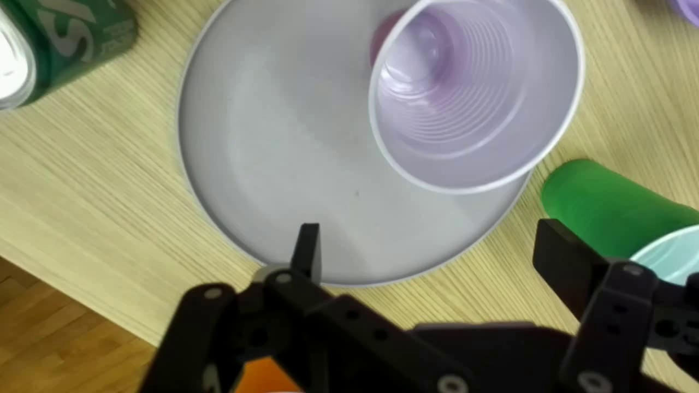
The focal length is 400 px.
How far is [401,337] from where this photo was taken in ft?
0.28

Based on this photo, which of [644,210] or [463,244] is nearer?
[644,210]

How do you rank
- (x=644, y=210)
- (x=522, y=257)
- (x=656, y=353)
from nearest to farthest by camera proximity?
(x=644, y=210), (x=522, y=257), (x=656, y=353)

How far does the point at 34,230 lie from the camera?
33.8 cm

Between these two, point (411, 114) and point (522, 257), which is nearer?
point (411, 114)

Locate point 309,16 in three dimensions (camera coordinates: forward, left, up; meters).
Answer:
(0.258, 0.027, 0.116)

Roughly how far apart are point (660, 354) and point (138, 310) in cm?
57.1

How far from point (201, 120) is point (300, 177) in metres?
0.08

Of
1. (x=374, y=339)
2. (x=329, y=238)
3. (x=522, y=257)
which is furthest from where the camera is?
(x=522, y=257)

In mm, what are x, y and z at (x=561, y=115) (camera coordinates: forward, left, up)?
(191, -100, 39)

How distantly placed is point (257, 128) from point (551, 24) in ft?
0.65

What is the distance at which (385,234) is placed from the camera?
0.35 metres

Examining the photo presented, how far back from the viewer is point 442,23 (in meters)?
0.27

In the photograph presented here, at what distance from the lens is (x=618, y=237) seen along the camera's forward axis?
0.26m

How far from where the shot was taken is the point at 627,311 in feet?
0.31

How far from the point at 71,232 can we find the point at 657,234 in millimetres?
435

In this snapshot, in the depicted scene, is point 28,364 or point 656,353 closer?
point 656,353

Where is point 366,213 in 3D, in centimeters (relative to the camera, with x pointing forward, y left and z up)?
(33.6, -1.2, -1.4)

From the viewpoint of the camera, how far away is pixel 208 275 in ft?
1.20

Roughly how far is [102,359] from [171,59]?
1660mm

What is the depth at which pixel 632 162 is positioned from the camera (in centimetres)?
33.1

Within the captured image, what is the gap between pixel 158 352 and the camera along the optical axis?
8.8 cm
